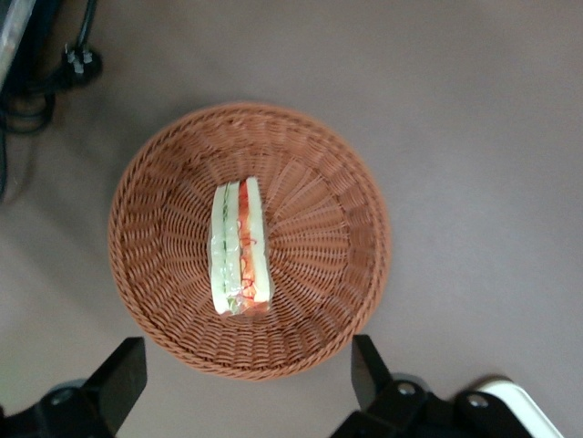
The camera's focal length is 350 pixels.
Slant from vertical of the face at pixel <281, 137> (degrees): 37
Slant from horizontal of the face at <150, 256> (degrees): 58
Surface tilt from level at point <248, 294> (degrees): 33
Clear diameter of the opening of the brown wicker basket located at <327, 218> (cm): 27
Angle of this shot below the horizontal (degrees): 80
